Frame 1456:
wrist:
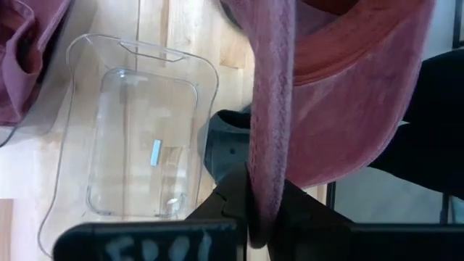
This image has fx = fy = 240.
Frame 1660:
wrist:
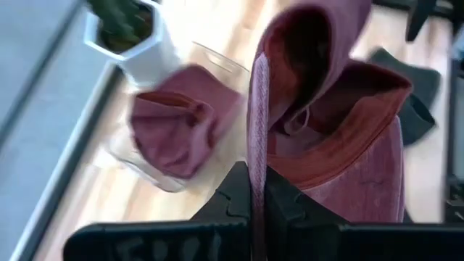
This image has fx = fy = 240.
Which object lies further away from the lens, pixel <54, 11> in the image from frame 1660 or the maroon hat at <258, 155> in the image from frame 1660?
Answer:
pixel <54, 11> in the image from frame 1660
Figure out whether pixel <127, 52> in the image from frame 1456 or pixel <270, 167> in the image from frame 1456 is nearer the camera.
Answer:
pixel <270, 167> in the image from frame 1456
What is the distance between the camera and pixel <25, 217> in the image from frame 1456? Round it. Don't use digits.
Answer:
thirty-four centimetres
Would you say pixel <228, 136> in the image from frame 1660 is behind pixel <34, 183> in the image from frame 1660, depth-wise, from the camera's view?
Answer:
nope
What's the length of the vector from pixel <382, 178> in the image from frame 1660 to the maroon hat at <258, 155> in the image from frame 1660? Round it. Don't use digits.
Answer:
fourteen centimetres
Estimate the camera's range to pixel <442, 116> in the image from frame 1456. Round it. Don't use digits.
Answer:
sixty-two centimetres
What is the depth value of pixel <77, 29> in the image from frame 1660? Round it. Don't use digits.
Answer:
one hundred seventy-two centimetres
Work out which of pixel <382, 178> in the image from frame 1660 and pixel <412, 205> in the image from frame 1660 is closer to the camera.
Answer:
pixel <382, 178> in the image from frame 1660
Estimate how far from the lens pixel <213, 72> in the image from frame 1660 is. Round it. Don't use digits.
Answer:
fifty-six centimetres
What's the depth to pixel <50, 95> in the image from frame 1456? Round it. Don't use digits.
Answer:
thirty-four centimetres
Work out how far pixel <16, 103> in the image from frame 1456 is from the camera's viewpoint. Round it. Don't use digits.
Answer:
twenty-six centimetres
